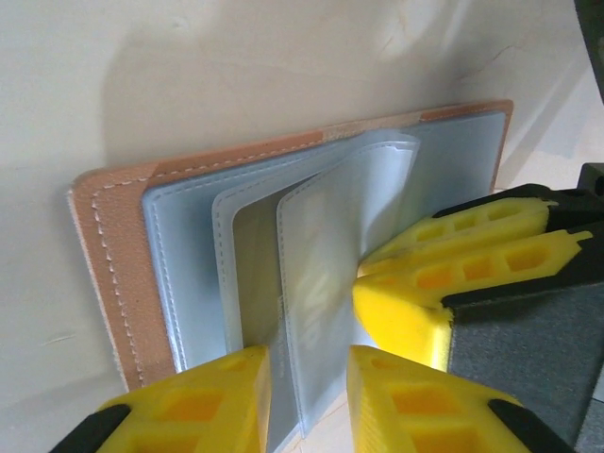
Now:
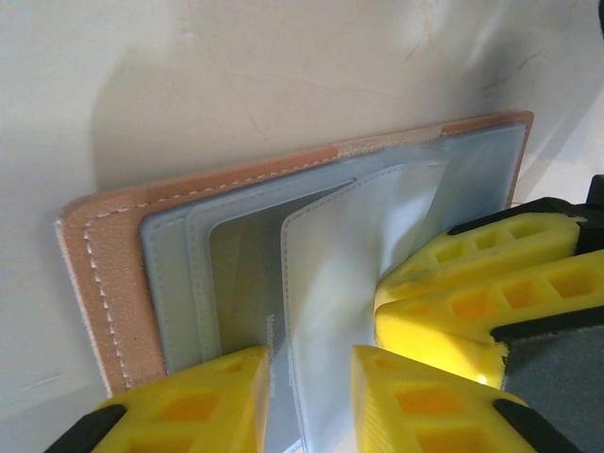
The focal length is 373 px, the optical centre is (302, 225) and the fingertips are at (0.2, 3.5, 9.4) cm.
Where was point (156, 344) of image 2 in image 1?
[156, 308]
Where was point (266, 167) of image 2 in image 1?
[256, 148]
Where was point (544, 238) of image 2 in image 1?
[515, 220]
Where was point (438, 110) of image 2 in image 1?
[416, 98]
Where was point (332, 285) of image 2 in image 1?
[321, 262]
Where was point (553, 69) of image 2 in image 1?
[529, 59]
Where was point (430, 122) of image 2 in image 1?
[409, 108]
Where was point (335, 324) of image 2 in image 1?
[325, 301]
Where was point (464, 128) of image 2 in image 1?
[444, 115]
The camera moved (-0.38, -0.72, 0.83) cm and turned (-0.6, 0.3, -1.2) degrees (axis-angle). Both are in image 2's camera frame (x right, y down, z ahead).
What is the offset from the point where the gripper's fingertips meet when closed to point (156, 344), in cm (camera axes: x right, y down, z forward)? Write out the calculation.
Match in image 1: (156, 308)
Lens distortion: small
Without the rotation = (156, 308) rotated by (0.6, -0.3, 1.2) degrees = (152, 301)
Parallax in y = 301 − 344 = -43 px
Pixels from centre = 301 − 225 = 76 px
Depth = (focal length × move down − pixels from centre × move ahead) ÷ parallax = (373 × (-0.72) − 76 × 0.83) ÷ (-43) = (-268.56 − 63.08) ÷ (-43) = -331.64 ÷ (-43) = 7.7 cm
Right of the camera = (x − centre x) × depth ÷ focal length = (156 − 302) × 7.7 ÷ 373 = -3.0 cm
Down from the camera = (y − centre y) × depth ÷ focal length = (344 − 225) × 7.7 ÷ 373 = 2.5 cm
From the fingertips = (right, down, depth) − fingertips = (-3.0, 2.5, 7.7) − (0.2, 3.5, 9.4) = (-3.2, -1.0, -1.7) cm
Is that point where the fingertips would close? maybe
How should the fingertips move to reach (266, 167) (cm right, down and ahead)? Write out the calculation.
Match in image 1: (256, 148)
Lens distortion: small
Without the rotation = (256, 148) rotated by (0.6, -0.3, 1.2) degrees = (256, 143)
Parallax in y = 143 − 167 = -24 px
Pixels from centre = 143 − 225 = -82 px
Depth = (focal length × move down − pixels from centre × move ahead) ÷ parallax = (373 × (-0.72) − (-82) × 0.83) ÷ (-24) = (-268.56 − (-68.06)) ÷ (-24) = -200.5 ÷ (-24) = 8.4 cm
Right of the camera = (x − centre x) × depth ÷ focal length = (266 − 302) × 8.4 ÷ 373 = -0.8 cm
Down from the camera = (y − centre y) × depth ÷ focal length = (167 − 225) × 8.4 ÷ 373 = -1.3 cm
From the fingertips = (right, down, depth) − fingertips = (-0.8, -1.3, 8.4) − (0.2, 3.5, 9.4) = (-1.0, -4.8, -1.0) cm
Is that point where the fingertips would close? no
